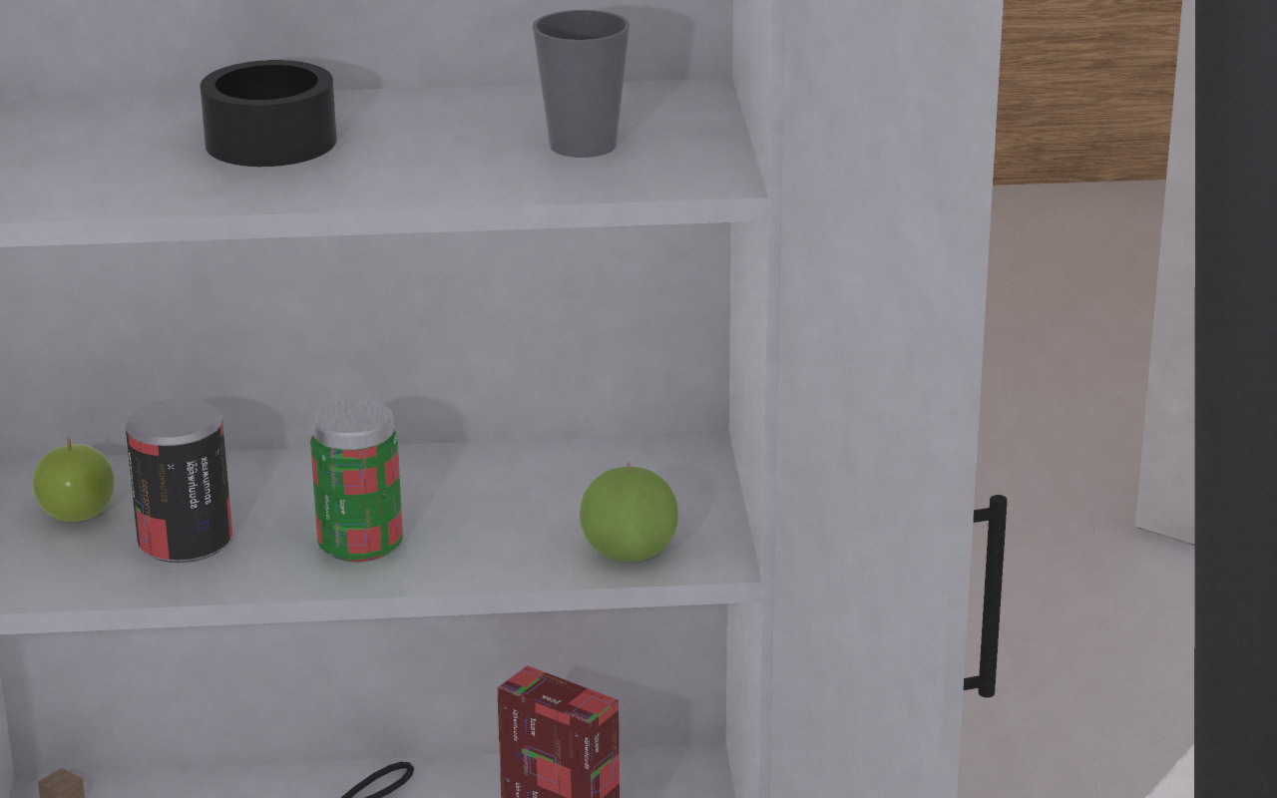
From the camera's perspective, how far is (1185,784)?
895 mm

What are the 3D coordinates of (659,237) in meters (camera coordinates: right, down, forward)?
(0.018, -0.132, 2.147)

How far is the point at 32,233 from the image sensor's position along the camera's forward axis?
1.840m

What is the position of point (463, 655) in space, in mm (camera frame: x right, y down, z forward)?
(-154, 226, 2314)

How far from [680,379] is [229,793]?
0.547m

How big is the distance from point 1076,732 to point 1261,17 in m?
2.113

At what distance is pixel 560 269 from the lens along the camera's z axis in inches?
84.80

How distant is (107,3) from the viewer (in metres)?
2.026

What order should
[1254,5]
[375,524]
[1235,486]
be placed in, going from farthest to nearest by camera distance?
[375,524]
[1235,486]
[1254,5]

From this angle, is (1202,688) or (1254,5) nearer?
(1254,5)

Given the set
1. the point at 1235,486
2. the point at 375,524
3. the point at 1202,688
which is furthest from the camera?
the point at 375,524

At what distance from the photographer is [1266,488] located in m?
0.388

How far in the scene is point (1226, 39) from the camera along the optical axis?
36.7 centimetres

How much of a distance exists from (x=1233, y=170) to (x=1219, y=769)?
0.335 ft

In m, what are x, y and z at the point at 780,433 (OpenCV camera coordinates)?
(0.105, 0.025, 1.942)

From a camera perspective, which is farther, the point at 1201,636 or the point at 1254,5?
the point at 1201,636

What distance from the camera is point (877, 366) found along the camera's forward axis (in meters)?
1.720

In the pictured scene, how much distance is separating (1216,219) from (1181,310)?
2.288 metres

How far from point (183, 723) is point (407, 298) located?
1.508ft

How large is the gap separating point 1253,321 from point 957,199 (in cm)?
117.8

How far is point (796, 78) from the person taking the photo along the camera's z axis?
1.799 meters

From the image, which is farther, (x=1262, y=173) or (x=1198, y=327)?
(x=1198, y=327)

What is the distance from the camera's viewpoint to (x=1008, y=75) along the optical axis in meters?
3.535
